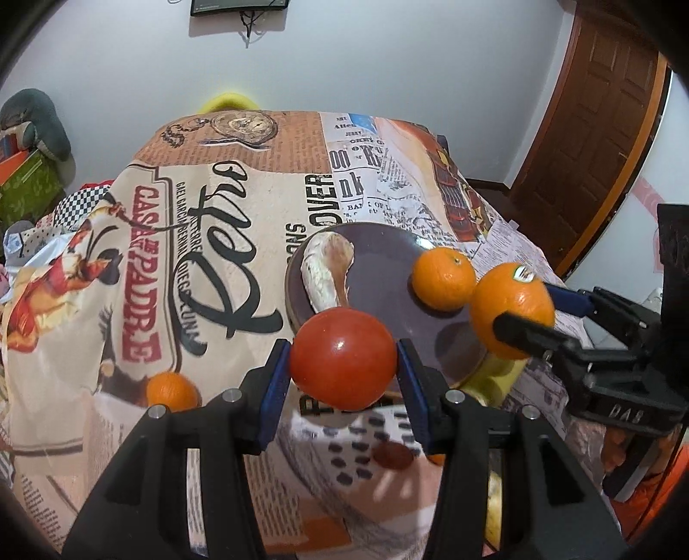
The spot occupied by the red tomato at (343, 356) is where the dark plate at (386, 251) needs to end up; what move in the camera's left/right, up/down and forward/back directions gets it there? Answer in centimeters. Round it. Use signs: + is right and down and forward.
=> [-5, 6, -18]
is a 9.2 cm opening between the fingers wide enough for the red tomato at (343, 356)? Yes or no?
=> Yes.
